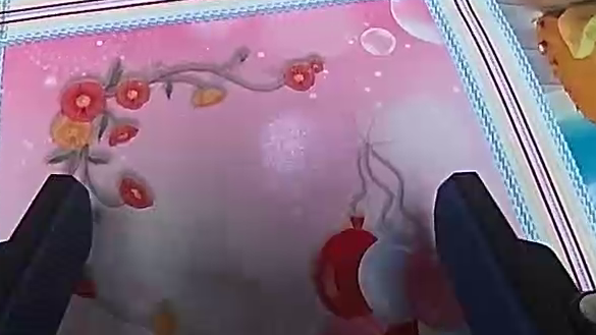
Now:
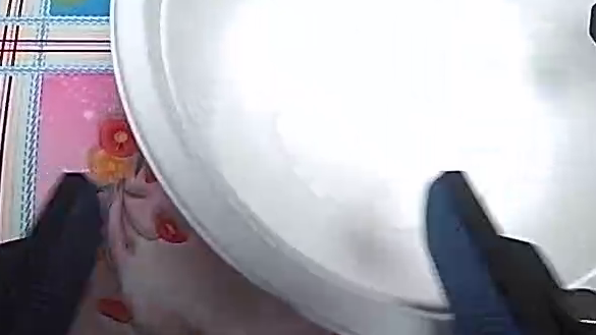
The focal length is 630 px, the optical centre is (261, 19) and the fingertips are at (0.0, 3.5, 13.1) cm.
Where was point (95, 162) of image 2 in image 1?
[58, 130]
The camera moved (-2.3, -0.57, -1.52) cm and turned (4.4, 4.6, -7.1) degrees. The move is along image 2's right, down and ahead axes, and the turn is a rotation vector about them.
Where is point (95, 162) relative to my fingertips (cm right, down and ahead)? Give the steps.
In image 1: (58, 130)
Lens distortion: small
Corrected for the turn = (58, 130) rotated by (-4.4, -4.6, 7.1) degrees = (-19, 154)
Shift in x = -19 - 95 = -114 px
Pixels from centre = -19 - 261 = -280 px
Depth = (focal length * move right - pixels from centre * move ahead) / shift = (630 * (-2.3) - (-280) * (-1.52)) / (-114) = (-1449 - 425.6) / (-114) = -1874.6 / (-114) = 16.4 cm
Right of the camera ~ -4.6 cm
Down from the camera ~ 3.9 cm
Offset = (right, down, depth) - fingertips = (-4.6, 3.9, 16.4) - (0.0, 3.5, 13.1) = (-4.6, 0.4, 3.3) cm
Between the fingers? no
